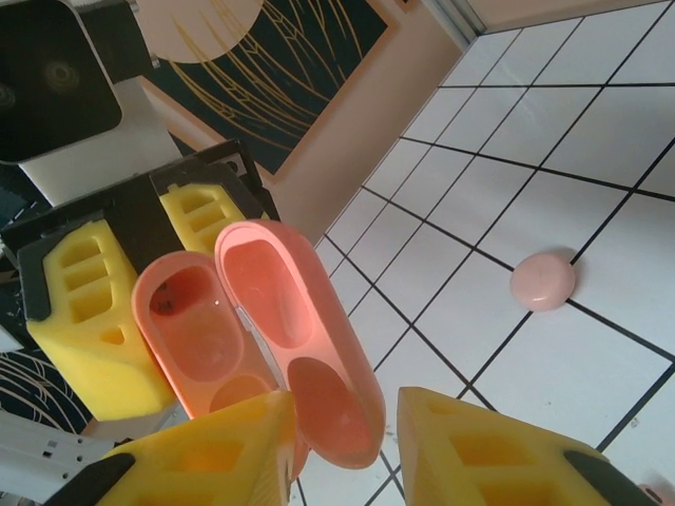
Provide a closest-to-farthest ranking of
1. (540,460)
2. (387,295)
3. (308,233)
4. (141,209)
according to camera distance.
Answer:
(540,460) → (141,209) → (387,295) → (308,233)

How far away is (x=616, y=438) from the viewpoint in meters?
0.246

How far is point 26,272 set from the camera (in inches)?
4.60

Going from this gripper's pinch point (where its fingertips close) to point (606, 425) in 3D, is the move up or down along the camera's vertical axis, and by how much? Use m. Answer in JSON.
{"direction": "down", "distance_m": 0.069}

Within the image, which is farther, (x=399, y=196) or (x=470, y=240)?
(x=399, y=196)

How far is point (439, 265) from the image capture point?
0.445 meters

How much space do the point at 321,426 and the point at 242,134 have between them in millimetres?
636

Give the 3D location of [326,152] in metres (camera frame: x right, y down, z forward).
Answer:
(-0.018, -0.181, 0.716)

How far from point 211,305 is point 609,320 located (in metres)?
0.285

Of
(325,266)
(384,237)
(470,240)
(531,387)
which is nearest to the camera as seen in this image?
(531,387)

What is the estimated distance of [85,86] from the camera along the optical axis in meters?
0.132

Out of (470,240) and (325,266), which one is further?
(325,266)

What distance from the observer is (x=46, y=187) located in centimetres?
14.7

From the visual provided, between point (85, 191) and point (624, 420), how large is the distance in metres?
0.307

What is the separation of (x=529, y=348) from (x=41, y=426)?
0.493 meters

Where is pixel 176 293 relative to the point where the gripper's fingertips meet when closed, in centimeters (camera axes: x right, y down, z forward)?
(-4.2, -2.5, 0.9)

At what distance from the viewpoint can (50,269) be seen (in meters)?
0.117

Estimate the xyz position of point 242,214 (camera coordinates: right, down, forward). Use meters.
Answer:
(-0.029, -0.013, 0.126)

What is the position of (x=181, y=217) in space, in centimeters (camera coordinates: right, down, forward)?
(-4.7, -1.2, 12.7)

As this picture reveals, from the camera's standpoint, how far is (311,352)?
87 millimetres

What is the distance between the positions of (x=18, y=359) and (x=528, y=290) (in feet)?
2.302

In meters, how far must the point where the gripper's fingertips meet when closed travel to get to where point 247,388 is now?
0.025

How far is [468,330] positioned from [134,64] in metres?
0.321

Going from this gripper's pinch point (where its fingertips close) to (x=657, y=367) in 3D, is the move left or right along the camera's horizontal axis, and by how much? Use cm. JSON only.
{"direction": "right", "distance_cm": 19.2}

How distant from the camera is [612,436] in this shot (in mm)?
248

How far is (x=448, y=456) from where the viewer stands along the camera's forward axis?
0.062m

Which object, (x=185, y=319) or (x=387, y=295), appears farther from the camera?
(x=387, y=295)
